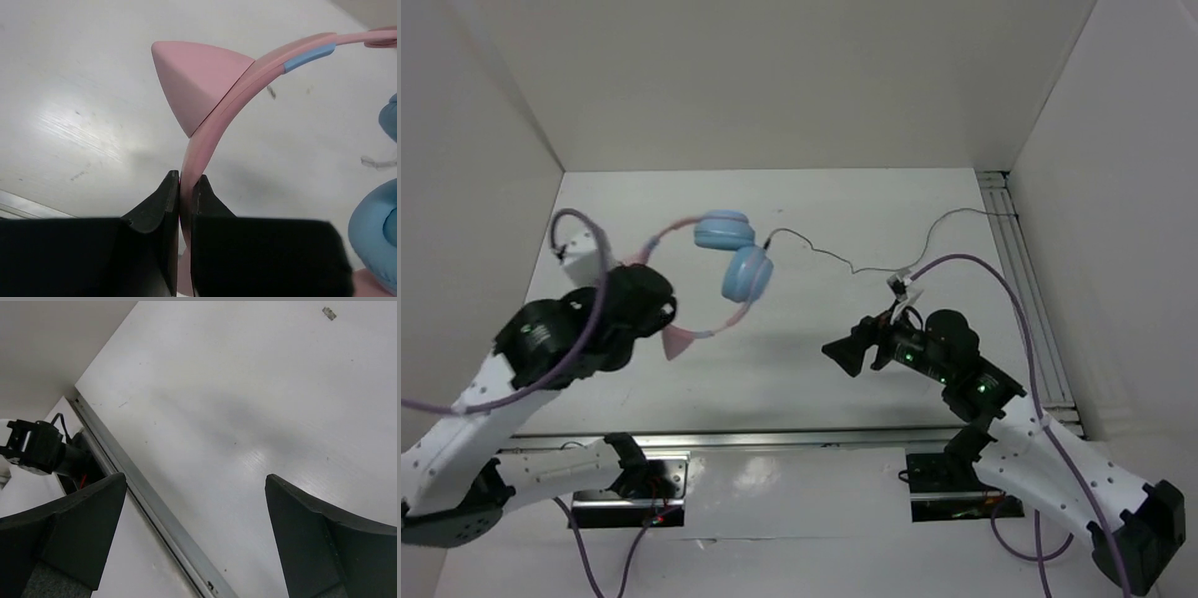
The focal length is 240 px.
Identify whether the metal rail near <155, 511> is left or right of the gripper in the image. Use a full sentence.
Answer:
Relative to the end effector, the metal rail near <155, 511> falls on the left.
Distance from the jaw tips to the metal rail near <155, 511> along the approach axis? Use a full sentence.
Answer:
The metal rail near <155, 511> lies ahead of the gripper tips, along the gripper axis, by 0.091 m.
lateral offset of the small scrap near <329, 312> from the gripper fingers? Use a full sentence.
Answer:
Taken left-right from the claw, the small scrap near <329, 312> is located 0.192 m right.
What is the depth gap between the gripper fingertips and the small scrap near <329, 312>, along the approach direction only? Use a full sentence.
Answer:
The approach-axis offset between the TCP and the small scrap near <329, 312> is 0.309 m.
